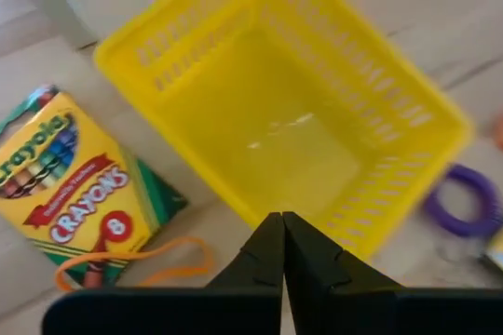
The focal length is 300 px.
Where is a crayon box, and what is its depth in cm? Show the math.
Pixel: (51, 186)
Endpoints: (24, 235), (111, 138)
Span in pixels = sqrt((111 - 24)^2 + (235 - 138)^2) = 130 px
Real span: about 7.0 cm
Distance from the camera = focal length * real span / span in pixels = 300 * 7.0 / 130 = 16.2 cm
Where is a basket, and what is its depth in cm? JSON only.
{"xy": [280, 130], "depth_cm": 19.7}
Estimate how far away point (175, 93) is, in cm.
19.2
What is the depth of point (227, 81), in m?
0.197
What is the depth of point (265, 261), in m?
0.068
